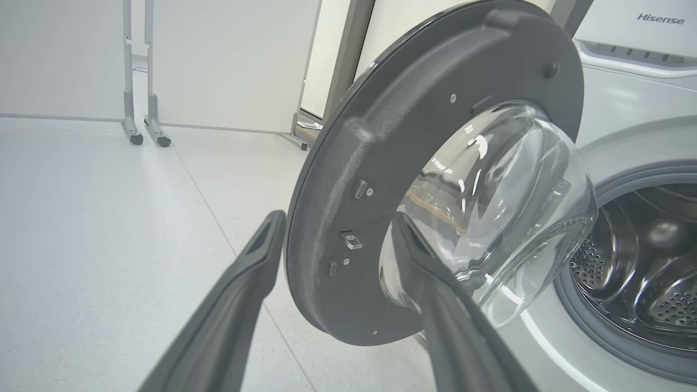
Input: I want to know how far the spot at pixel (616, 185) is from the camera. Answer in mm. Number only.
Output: 443
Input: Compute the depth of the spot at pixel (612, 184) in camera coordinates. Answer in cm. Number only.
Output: 44.6
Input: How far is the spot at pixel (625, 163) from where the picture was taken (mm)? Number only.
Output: 430
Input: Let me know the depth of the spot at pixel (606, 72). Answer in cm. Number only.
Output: 40.6
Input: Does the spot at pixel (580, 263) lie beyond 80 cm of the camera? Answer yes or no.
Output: no
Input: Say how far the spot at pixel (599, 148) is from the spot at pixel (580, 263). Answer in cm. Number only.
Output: 22.3
